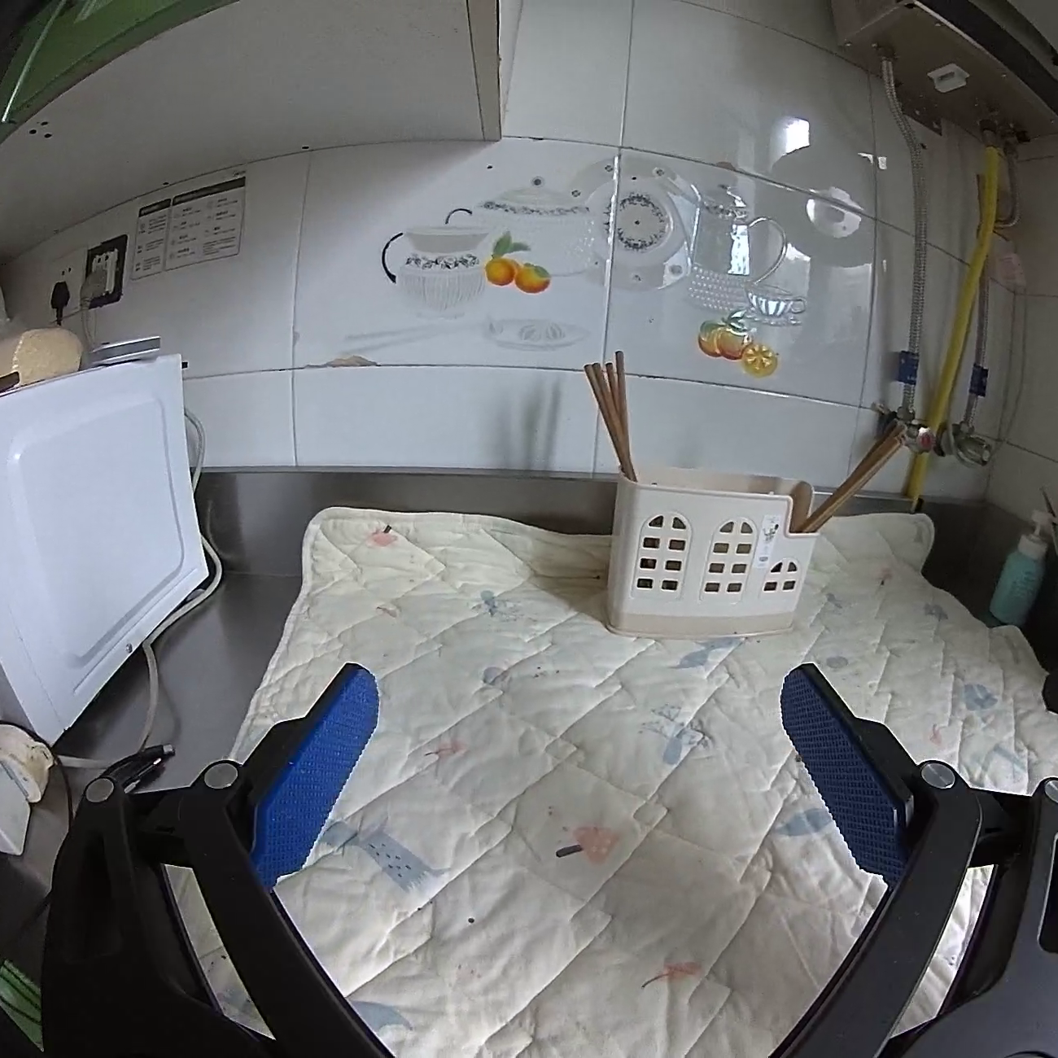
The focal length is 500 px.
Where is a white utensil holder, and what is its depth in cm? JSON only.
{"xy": [707, 560], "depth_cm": 42.6}
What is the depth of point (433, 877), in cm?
20.4
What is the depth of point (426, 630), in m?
0.421
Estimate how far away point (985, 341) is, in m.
0.529
